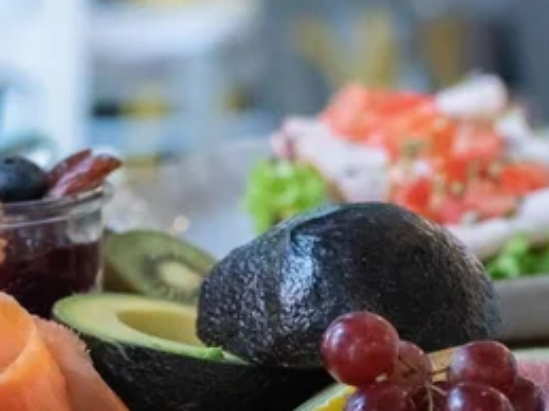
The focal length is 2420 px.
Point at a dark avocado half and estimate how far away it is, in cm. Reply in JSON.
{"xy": [342, 282], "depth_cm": 76.0}
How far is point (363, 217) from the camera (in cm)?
77.2
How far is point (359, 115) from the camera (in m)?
1.14
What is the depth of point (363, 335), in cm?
71.9
